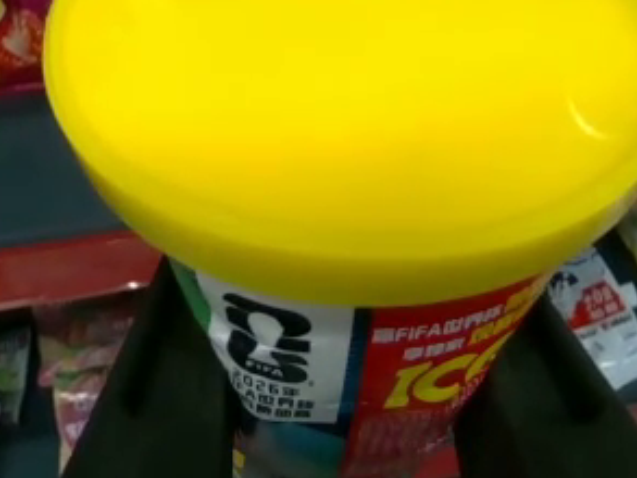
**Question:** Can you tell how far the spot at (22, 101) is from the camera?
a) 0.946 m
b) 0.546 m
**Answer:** b

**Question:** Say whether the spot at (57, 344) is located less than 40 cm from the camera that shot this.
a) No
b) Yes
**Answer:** a

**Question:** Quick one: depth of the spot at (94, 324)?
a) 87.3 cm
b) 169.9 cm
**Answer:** a

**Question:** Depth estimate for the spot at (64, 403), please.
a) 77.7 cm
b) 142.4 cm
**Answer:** a

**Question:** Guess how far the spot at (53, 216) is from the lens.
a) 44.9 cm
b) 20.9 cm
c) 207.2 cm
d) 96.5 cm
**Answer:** a

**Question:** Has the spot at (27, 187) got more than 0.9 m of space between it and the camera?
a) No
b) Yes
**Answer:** a

